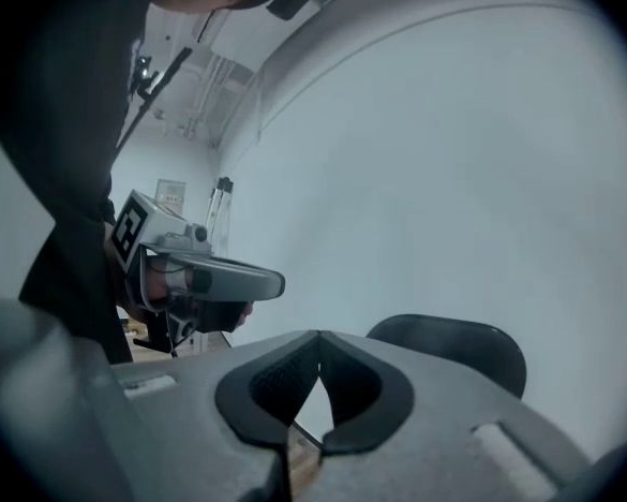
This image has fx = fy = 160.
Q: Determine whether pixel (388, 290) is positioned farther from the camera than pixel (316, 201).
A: nope
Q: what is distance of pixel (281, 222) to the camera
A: ~30.3 in
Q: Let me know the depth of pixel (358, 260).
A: ~18.3 in
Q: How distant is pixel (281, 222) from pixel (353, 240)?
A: ~16.2 in
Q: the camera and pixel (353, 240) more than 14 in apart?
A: yep
